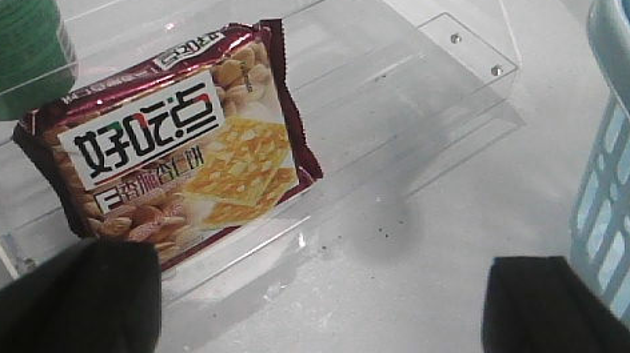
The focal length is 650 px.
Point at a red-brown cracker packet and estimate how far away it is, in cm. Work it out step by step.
Pixel: (174, 151)
Edges: (63, 204), (293, 103)
Size in the image = sqrt((293 - 63)^2 + (204 - 103)^2) = 251 px
Actual size: about 13.5 cm
Depth = focal length * actual size / size in the image = 650 * 13.5 / 251 = 35.0 cm
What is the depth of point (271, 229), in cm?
42.3
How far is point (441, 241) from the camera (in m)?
0.418
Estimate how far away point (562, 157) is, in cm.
46.1
